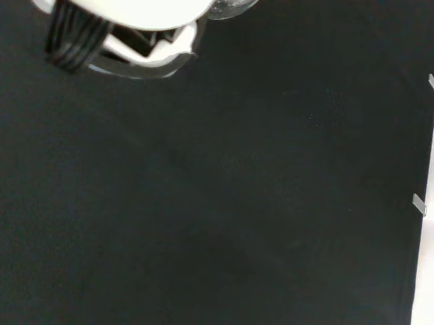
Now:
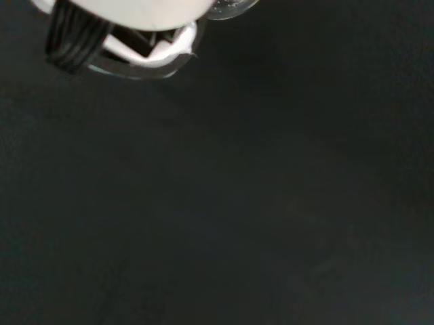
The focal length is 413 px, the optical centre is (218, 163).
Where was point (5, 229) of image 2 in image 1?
[10, 175]
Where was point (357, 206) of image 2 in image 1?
[332, 190]
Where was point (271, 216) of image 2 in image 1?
[256, 191]
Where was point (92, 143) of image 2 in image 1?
[98, 101]
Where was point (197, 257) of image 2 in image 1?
[186, 222]
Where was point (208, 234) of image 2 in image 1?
[198, 202]
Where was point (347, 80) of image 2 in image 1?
[337, 70]
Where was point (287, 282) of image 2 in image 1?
[263, 253]
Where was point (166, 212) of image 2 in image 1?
[161, 177]
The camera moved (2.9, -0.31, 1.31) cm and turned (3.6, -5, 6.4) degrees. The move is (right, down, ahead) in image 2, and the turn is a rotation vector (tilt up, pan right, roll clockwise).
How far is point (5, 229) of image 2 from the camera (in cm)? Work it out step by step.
Same point in image 1: (10, 175)
Lens distortion: small
Corrected for the turn = (10, 175) rotated by (-3.6, 5, -6.4) degrees = (56, 220)
Parallax in x = 56 − 5 = 51 px
Pixels from centre = 56 − 218 = -162 px
Depth = (focal length × move right − pixels from centre × move ahead) / parallax = (413 × 2.9 − (-162) × 1.31) / 51 = (1197.7 − (-212.22)) / 51 = 1409.92 / 51 = 27.6 cm
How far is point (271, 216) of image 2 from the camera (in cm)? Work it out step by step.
Same point in image 1: (256, 191)
Lens distortion: small
Corrected for the turn = (256, 191) rotated by (-3.6, 5, -6.4) degrees = (297, 211)
Parallax in x = 297 − 271 = 26 px
Pixels from centre = 297 − 218 = 79 px
Depth = (focal length × move right − pixels from centre × move ahead) / parallax = (413 × 2.9 − 79 × 1.31) / 26 = (1197.7 − 103.49) / 26 = 1094.21 / 26 = 42.1 cm
